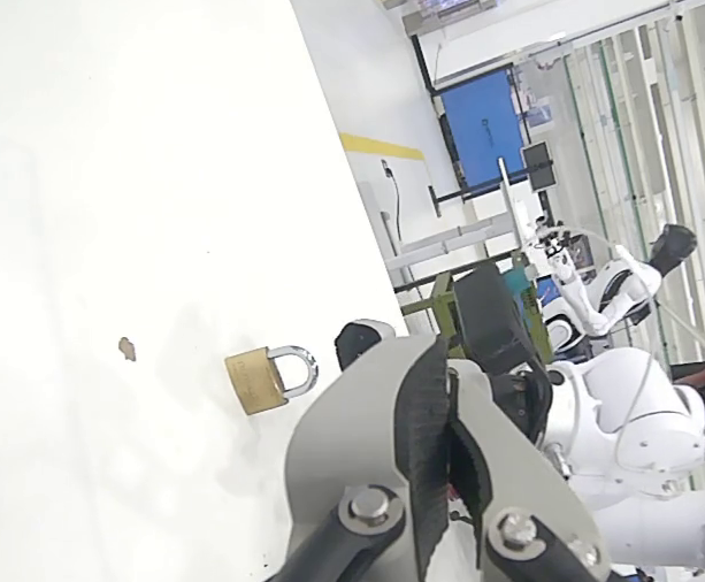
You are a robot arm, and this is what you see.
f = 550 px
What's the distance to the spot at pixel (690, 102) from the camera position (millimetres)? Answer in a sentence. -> From where the picture was taken, the spot at pixel (690, 102) is about 5080 millimetres away.
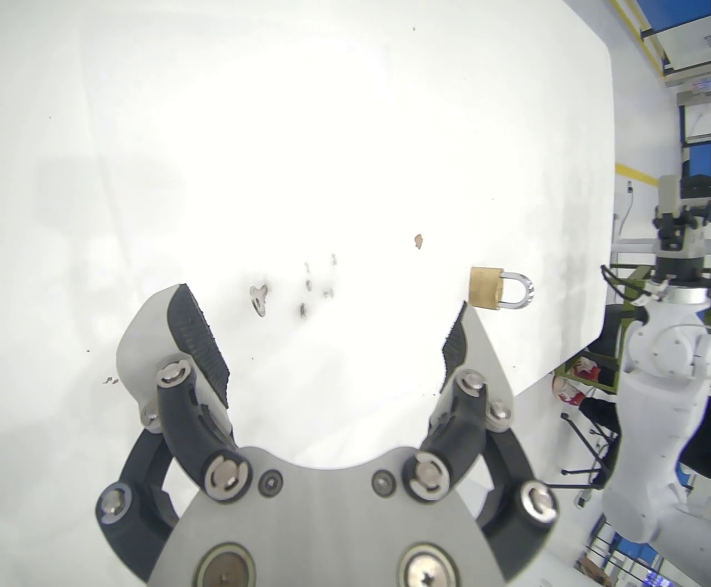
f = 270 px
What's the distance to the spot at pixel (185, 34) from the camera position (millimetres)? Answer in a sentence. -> From where the picture was taken, the spot at pixel (185, 34) is about 141 millimetres away.
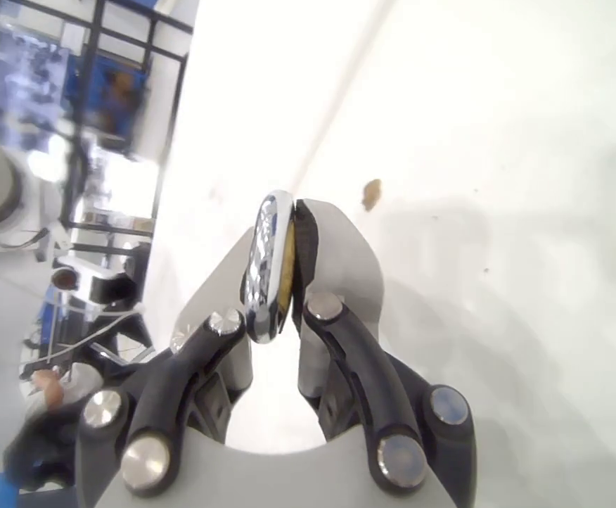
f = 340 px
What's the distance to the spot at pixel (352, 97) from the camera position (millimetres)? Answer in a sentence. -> From where the picture was taken, the spot at pixel (352, 97) is about 171 millimetres away.
